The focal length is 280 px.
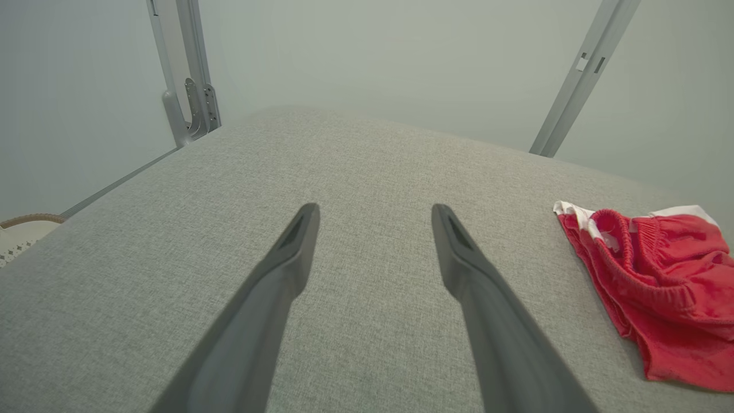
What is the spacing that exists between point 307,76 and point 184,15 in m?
0.325

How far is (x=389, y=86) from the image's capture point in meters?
0.681

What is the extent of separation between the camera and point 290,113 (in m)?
0.411

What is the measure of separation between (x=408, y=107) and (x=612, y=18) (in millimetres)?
435

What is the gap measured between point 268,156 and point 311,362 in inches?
8.59

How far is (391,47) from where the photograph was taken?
629 millimetres

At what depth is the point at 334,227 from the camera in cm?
23.3

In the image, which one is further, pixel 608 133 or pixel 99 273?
pixel 608 133

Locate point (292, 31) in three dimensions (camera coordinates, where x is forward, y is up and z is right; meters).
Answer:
(0.649, 0.399, -0.177)

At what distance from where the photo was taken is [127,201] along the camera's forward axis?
23.4 centimetres

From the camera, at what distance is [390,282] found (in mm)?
200

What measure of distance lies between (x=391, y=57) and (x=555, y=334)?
2.048ft

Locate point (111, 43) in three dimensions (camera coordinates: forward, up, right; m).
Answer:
(0.506, 0.302, -0.491)

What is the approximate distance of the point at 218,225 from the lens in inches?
8.77

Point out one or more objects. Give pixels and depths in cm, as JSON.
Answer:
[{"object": "garment", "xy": [659, 287], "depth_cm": 17.3}]

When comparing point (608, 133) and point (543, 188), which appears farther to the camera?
point (608, 133)

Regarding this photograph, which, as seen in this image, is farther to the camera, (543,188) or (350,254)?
(543,188)

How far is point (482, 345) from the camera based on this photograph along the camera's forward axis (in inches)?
2.67
